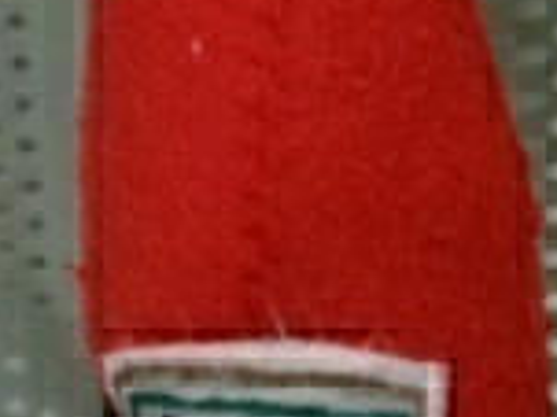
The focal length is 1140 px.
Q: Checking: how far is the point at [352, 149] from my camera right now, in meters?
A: 0.158 m
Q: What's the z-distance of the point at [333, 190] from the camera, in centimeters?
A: 15.7 cm
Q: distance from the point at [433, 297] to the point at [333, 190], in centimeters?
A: 2.0 cm
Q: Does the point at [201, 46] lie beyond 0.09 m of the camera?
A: yes
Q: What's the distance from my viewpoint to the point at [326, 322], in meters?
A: 0.159 m
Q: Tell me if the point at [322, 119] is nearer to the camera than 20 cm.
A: yes
